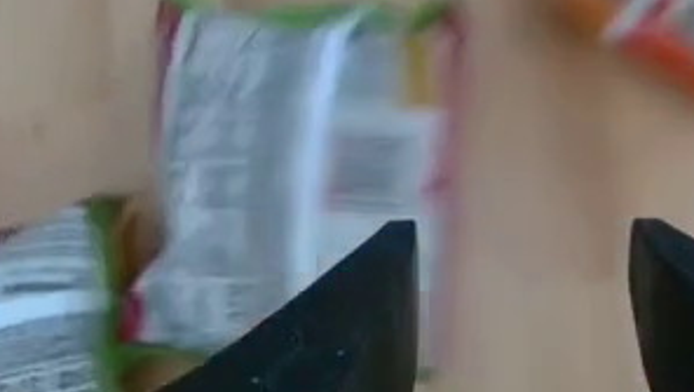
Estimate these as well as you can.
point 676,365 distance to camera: 8.5 cm
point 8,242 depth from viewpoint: 25.2 cm
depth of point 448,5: 28.4 cm
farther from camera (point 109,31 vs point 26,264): point 109,31
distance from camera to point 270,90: 23.7 cm
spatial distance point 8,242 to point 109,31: 9.2 cm
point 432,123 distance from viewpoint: 23.9 cm
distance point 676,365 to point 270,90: 17.1 cm
